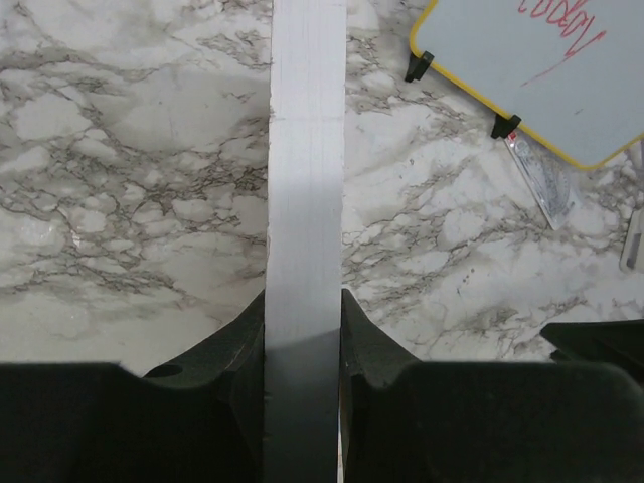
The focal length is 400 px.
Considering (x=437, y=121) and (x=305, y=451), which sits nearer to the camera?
(x=305, y=451)

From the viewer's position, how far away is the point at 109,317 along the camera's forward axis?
1.208 feet

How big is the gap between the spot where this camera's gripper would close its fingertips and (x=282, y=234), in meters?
0.047

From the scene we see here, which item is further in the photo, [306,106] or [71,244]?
[71,244]

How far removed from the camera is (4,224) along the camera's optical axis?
0.339 m

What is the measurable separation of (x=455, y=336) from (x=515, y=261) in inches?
5.65

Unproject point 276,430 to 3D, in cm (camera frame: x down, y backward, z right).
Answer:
(5.1, -10.9, -1.4)

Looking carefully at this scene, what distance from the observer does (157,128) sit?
15.14 inches

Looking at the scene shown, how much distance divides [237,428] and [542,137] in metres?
0.586

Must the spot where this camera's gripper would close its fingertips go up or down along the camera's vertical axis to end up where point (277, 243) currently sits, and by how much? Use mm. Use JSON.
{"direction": "up", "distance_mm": 20}

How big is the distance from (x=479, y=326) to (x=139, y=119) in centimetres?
47.5

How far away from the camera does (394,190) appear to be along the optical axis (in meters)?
0.482

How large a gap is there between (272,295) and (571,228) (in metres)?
0.623

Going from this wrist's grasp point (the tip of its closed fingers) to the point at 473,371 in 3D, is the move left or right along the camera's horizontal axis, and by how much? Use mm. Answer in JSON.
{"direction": "right", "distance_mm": 19}

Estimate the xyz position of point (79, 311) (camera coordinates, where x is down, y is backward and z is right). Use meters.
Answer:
(0.060, -0.359, -0.226)

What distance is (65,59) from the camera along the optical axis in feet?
1.170

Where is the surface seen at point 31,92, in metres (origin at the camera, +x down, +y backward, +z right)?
(-0.137, -0.347, -0.261)

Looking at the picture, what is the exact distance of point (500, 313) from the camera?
54.2 cm

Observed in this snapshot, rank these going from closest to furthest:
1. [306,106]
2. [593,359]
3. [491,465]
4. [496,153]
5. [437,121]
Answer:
[491,465] < [306,106] < [593,359] < [437,121] < [496,153]

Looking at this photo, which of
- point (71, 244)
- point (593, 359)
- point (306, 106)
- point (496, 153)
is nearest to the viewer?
point (306, 106)

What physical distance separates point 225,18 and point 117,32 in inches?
4.22

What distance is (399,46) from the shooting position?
1.592 ft

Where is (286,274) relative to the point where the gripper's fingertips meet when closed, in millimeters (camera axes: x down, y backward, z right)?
(-11, 41, -4)

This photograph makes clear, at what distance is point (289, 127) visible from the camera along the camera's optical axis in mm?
107

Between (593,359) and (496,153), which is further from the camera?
(496,153)

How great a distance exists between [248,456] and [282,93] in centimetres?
9.1

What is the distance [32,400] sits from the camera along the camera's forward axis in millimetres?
32
